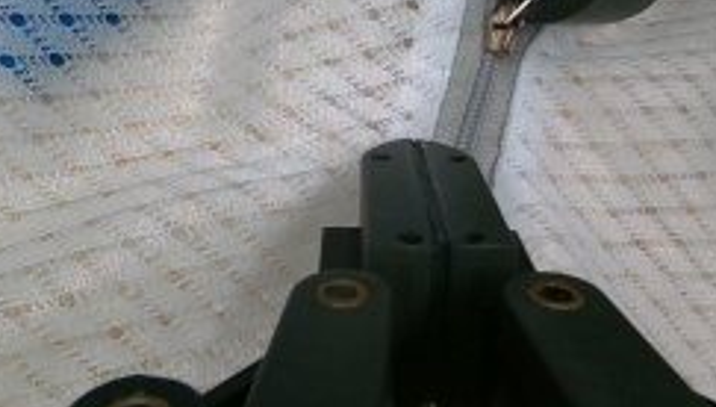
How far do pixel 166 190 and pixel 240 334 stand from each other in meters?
0.027

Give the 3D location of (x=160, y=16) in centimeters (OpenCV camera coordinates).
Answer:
(-3.4, -3.2, 11.1)

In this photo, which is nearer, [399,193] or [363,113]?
[399,193]

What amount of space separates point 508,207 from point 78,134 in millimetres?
75

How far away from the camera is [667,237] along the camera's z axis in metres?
0.123

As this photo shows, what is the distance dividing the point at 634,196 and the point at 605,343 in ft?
0.248

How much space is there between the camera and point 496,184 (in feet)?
0.387

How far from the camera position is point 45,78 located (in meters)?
0.103

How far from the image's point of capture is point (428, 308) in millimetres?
70

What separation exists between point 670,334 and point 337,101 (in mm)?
76

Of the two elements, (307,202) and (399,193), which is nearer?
(399,193)

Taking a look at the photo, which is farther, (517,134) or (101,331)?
(517,134)

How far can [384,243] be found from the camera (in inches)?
2.79

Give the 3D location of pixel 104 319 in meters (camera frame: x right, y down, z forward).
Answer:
(-0.039, 0.018, 0.100)

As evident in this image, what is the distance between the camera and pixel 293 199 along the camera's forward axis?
0.359ft

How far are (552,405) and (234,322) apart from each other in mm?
63

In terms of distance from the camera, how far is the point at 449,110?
0.386 feet

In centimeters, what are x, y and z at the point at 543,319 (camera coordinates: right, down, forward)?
(1.8, 1.1, 6.0)

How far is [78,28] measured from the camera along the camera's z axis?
10.4 cm

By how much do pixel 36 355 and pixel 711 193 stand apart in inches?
4.98

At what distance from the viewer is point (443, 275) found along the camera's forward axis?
2.80 inches
